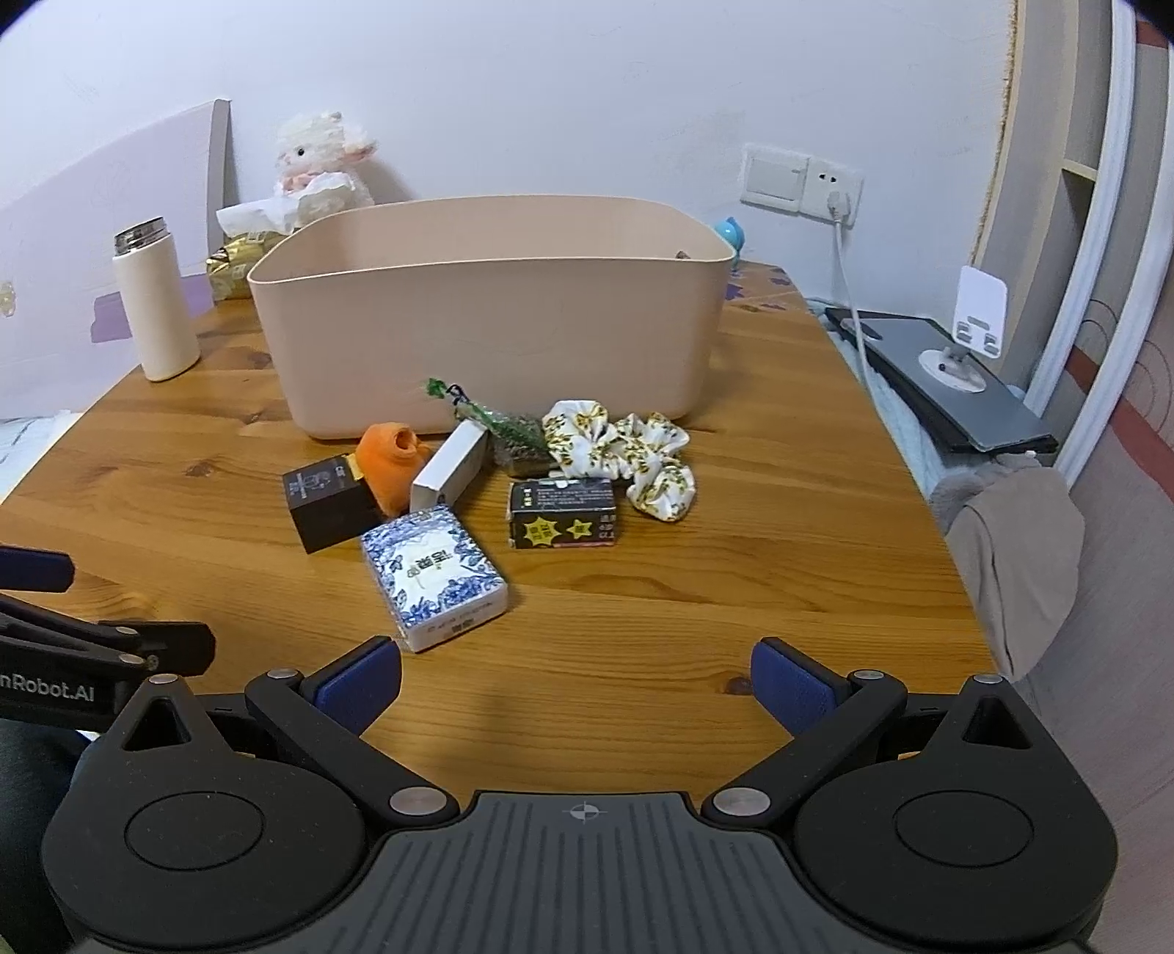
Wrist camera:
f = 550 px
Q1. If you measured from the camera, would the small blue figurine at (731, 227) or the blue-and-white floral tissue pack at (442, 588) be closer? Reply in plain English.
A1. Between the small blue figurine at (731, 227) and the blue-and-white floral tissue pack at (442, 588), the lens is nearest to the blue-and-white floral tissue pack.

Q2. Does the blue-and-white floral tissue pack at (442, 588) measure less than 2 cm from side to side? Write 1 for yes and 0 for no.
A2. 0

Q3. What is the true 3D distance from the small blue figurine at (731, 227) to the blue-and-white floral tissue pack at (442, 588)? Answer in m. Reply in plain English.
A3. The direct distance between the small blue figurine at (731, 227) and the blue-and-white floral tissue pack at (442, 588) works out to 0.604 m.

